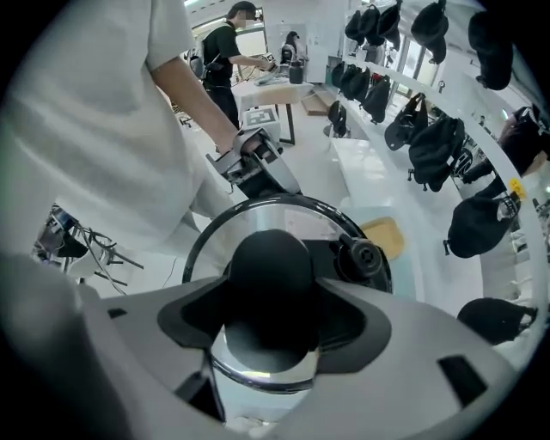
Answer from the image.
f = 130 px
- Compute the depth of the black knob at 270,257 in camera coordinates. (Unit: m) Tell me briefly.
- Close to 0.098 m.
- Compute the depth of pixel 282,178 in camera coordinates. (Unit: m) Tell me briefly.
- Roughly 0.185 m from the viewpoint.
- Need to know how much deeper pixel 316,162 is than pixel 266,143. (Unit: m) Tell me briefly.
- About 1.144 m.
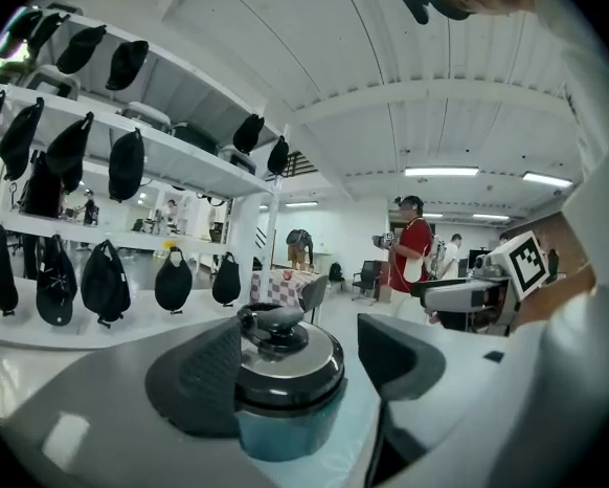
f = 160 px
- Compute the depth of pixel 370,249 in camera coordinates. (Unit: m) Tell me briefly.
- Close to 4.170 m.
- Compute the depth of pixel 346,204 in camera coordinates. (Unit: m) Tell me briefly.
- Roughly 4.564 m from the viewpoint.
